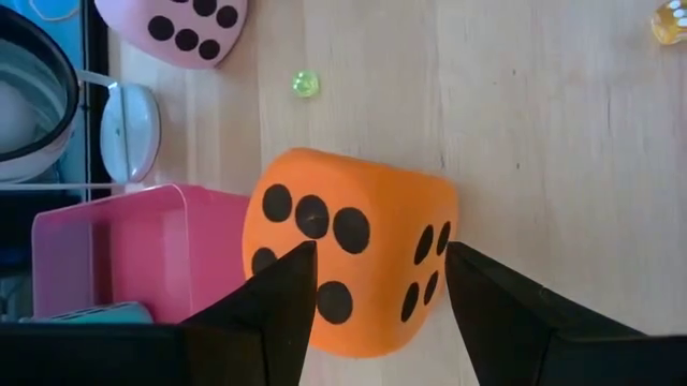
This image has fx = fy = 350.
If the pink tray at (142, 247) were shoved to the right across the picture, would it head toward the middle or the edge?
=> the middle
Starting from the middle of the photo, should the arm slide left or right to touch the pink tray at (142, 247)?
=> left
